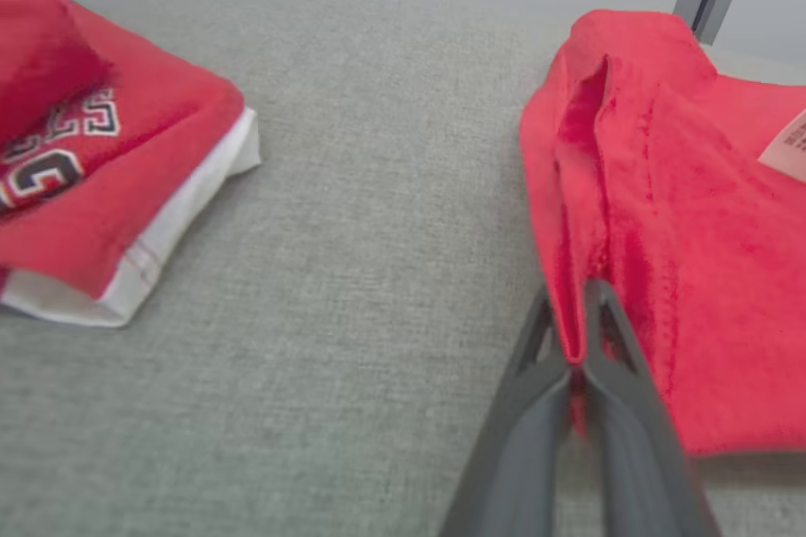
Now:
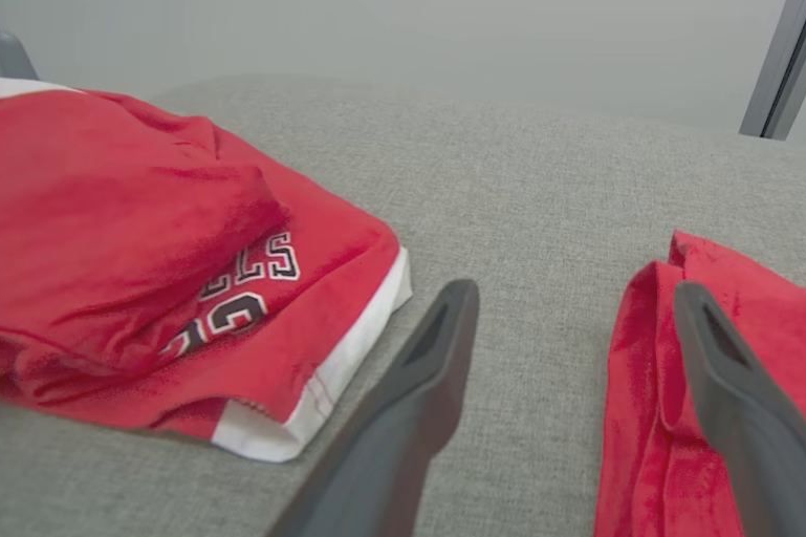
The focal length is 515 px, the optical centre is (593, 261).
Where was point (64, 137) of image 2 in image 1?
out of view
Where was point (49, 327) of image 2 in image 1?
out of view
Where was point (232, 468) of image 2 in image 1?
[40, 337]
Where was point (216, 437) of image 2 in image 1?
[7, 304]
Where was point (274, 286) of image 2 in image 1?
[88, 143]
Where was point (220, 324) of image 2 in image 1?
[24, 185]
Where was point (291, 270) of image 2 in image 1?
[110, 125]
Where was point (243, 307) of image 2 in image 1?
[52, 167]
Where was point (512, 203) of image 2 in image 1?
[393, 78]
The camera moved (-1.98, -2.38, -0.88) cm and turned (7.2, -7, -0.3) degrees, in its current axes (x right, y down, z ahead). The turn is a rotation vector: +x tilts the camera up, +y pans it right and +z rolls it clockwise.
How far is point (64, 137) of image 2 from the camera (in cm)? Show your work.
Match in image 1: out of view, so can't triangulate
Depth ≈ 18.0 cm
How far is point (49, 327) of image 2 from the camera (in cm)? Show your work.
Match in image 1: out of view, so can't triangulate
Depth ≈ 12.5 cm
